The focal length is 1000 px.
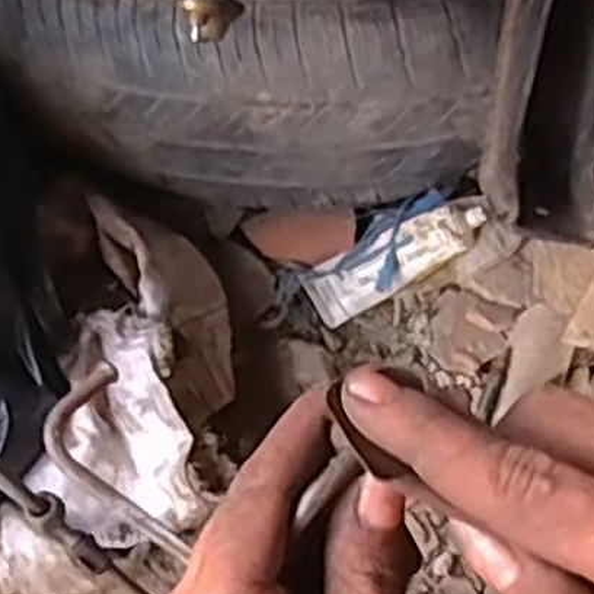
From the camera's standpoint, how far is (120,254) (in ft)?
2.108

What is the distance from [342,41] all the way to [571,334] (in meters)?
0.257

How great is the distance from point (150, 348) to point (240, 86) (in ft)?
0.529

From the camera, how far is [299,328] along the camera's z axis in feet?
2.283

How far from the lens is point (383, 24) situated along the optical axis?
57.7 centimetres

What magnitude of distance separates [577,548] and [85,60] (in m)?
0.449

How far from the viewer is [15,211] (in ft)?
1.997

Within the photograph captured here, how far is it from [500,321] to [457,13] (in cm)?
21.2

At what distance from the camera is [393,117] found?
0.609 m

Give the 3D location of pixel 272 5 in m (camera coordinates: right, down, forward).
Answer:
(-0.014, -0.161, 0.570)

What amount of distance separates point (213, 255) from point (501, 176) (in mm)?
212

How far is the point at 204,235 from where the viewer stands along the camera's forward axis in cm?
68.3

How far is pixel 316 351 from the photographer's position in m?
0.690

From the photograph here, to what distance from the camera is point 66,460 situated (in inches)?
11.93

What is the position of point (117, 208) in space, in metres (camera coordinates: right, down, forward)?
(-0.114, -0.055, 0.637)

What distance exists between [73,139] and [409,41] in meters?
0.213

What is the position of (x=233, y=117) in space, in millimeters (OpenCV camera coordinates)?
(-37, -104, 592)

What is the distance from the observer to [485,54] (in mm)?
603
